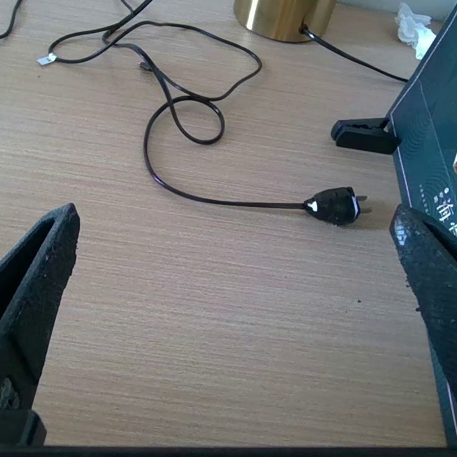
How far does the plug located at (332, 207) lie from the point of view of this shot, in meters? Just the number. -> 0.366
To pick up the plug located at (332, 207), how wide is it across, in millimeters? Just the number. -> 33
